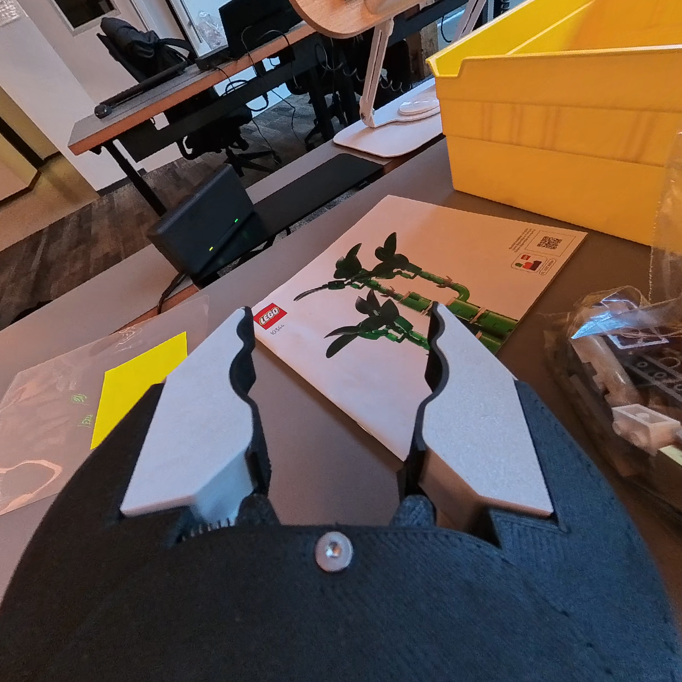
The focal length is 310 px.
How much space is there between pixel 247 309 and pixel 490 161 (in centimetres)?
22.3

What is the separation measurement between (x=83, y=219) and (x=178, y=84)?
2.81m

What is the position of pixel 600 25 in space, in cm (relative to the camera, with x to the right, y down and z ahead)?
(23.8, -28.9, 27.6)

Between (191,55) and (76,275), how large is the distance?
1.74 metres

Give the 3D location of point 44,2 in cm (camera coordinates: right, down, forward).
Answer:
(-248.6, -285.5, 257.4)

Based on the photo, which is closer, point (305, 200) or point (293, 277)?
point (293, 277)

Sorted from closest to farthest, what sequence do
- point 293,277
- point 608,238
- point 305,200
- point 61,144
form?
point 608,238, point 293,277, point 305,200, point 61,144

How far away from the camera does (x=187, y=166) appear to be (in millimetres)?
3333

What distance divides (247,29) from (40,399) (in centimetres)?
146.2

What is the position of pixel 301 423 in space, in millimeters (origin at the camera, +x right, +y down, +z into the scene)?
(-24, 49, 190)

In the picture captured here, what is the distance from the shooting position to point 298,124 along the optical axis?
3.02m

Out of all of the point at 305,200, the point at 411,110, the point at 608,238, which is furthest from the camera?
the point at 411,110

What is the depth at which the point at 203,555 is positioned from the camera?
5.1 cm

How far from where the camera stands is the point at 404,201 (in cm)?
30.0

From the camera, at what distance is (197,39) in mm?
3098

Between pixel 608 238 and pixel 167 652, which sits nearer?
pixel 167 652

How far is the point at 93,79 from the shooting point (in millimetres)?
2952

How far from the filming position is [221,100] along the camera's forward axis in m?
1.23

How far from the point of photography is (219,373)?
0.307 feet

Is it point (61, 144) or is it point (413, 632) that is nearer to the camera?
point (413, 632)

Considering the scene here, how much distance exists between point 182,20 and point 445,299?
4.45 meters

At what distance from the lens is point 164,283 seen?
349mm

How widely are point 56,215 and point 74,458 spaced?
4.79 metres
